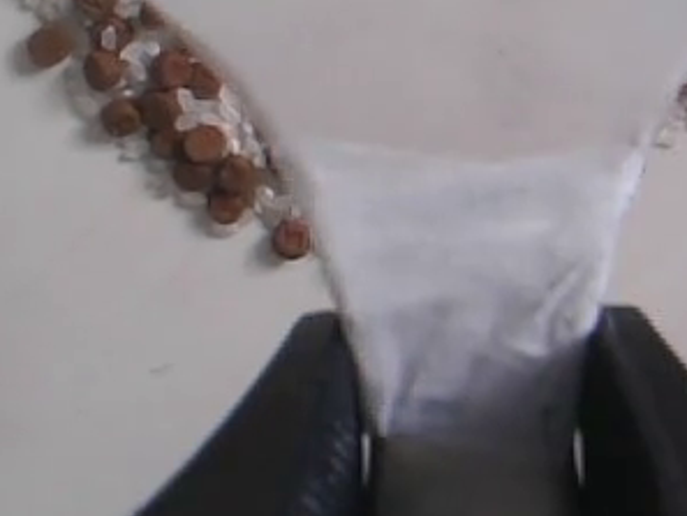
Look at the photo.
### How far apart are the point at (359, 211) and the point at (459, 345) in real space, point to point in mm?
16 millimeters

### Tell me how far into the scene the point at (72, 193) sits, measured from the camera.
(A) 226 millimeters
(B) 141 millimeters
A

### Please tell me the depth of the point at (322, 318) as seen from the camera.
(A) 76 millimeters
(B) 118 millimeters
B

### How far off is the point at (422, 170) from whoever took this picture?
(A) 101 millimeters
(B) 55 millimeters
A

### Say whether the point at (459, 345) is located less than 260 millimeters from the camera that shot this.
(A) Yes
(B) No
A

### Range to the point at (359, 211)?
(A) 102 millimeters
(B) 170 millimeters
A

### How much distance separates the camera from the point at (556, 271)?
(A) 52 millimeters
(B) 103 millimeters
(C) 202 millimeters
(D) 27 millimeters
B

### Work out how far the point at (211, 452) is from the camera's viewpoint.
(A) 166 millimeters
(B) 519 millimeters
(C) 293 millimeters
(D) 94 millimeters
D

